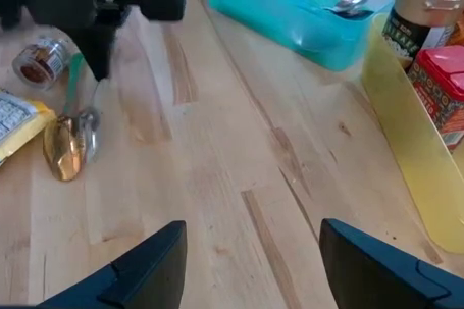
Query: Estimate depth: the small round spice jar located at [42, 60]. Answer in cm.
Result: 35.4
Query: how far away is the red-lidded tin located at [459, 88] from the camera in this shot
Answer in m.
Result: 0.262
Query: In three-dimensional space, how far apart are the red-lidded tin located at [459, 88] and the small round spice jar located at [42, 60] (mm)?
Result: 398
